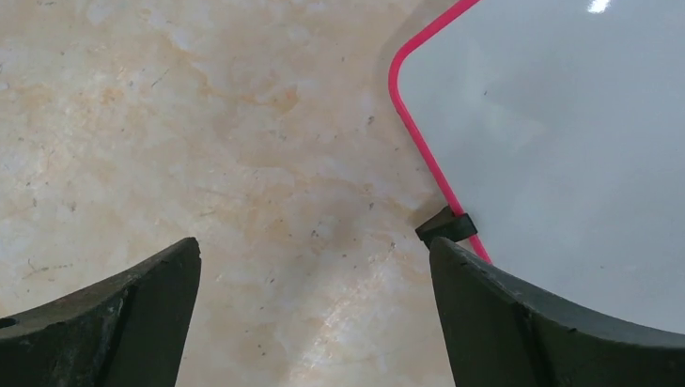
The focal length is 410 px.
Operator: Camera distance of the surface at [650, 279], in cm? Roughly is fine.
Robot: Approximately 20 cm.
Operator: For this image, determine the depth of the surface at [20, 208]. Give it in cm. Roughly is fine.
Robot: Approximately 25 cm.
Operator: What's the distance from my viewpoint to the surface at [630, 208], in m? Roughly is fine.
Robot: Approximately 0.20 m.
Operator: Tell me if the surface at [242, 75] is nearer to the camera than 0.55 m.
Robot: Yes.
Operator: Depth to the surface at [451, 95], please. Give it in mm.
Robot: Approximately 221 mm.
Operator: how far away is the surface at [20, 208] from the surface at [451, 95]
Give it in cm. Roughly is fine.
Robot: Approximately 27 cm.
